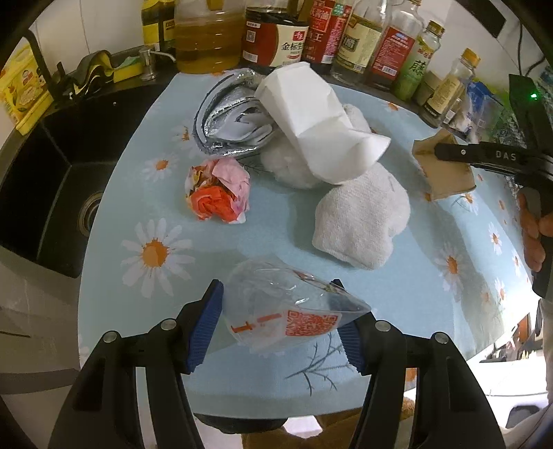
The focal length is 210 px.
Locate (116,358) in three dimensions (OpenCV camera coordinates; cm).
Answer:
(-5.8, 4.6, 5.0)

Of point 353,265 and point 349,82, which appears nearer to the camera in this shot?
point 353,265

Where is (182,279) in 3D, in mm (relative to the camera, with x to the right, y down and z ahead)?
(-70, 36, 145)

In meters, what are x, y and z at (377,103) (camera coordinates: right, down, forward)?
(0.173, -0.221, 0.291)

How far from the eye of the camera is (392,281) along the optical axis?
168 millimetres

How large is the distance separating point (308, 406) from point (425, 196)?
25.8 centimetres

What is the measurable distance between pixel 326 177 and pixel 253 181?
74mm

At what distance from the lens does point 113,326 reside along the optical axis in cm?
11.8

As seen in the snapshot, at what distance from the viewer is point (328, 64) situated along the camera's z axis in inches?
11.09

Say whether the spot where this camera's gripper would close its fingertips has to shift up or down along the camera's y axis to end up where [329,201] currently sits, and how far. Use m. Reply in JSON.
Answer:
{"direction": "up", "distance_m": 0.055}

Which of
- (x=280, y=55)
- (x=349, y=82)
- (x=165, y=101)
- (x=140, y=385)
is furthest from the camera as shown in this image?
(x=349, y=82)

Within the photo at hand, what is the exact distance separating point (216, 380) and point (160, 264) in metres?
0.097

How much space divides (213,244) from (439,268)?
22.9cm

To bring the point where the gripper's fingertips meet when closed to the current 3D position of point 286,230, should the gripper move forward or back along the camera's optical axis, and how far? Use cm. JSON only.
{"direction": "forward", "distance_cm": 4.2}

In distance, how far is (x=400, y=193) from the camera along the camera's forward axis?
14.6 centimetres

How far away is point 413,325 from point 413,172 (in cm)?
18.9

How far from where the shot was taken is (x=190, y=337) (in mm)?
69

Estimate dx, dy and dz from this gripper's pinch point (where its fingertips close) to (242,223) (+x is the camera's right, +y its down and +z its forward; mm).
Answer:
(-28, -41, 39)

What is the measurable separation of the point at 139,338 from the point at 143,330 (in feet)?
0.259

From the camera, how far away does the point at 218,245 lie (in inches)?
6.28

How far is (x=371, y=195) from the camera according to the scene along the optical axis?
0.140 m

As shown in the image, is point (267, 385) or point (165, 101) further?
point (165, 101)

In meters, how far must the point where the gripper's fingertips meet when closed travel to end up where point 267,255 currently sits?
0.036

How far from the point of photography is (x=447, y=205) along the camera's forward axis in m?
0.222

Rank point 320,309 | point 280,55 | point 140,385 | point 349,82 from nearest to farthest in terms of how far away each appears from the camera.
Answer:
point 320,309, point 140,385, point 280,55, point 349,82

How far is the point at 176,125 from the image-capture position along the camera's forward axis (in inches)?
8.02
